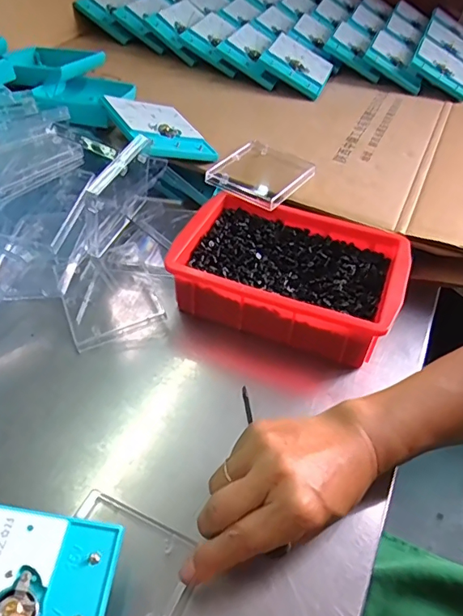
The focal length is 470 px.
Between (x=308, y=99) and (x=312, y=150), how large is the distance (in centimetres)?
13.7

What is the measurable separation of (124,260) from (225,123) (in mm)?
237

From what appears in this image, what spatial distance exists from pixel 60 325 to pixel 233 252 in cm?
17.5

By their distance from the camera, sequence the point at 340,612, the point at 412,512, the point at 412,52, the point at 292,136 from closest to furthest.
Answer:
the point at 340,612 < the point at 292,136 < the point at 412,52 < the point at 412,512

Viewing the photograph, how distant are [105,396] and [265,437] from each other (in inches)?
6.32

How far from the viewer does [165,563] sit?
0.299 metres

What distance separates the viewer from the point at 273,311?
40.5cm

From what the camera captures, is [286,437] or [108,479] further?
[108,479]

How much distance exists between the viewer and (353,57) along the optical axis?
28.22 inches

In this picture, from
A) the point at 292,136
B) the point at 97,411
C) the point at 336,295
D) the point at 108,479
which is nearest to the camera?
the point at 108,479

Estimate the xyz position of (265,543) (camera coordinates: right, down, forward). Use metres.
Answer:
(0.019, 0.131, 0.260)

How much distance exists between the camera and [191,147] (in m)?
0.507

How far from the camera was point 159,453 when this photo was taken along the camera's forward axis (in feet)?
1.150

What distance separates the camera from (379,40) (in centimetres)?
73.1

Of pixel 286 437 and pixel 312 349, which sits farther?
pixel 312 349

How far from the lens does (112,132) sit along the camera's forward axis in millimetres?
545

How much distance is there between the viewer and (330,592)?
0.292m

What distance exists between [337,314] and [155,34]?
55.6cm

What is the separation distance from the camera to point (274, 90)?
26.09 inches

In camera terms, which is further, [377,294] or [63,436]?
[377,294]

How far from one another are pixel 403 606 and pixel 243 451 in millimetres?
310

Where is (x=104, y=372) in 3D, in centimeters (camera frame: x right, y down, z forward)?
(-10.9, 5.5, 40.5)

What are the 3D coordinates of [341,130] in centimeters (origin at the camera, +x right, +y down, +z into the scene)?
(14.2, -22.9, 60.6)
